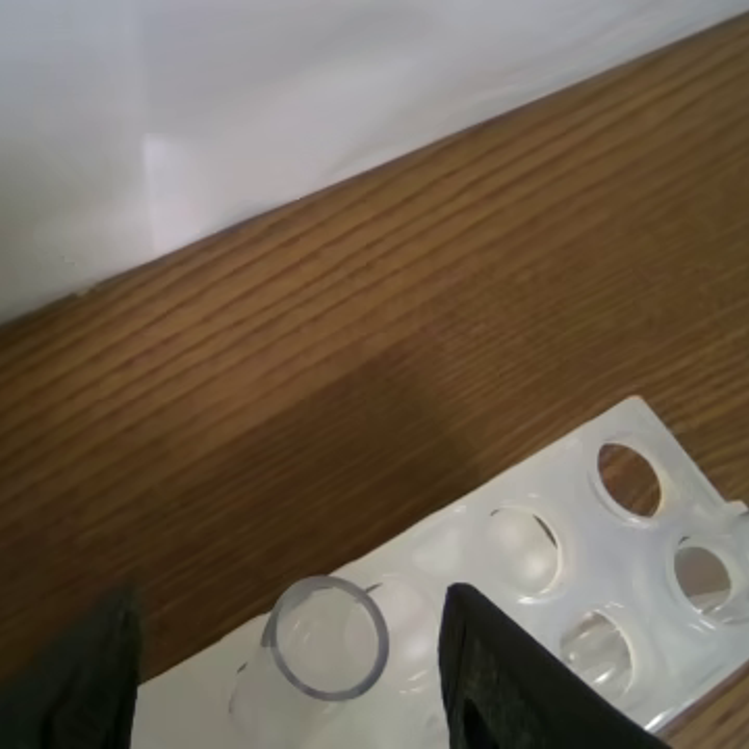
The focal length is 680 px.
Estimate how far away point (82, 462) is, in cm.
22.3
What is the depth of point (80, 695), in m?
0.080
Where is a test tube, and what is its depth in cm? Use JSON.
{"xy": [315, 666], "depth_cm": 12.3}
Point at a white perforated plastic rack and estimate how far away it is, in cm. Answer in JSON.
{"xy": [575, 571], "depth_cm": 13.7}
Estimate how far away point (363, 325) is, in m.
0.258
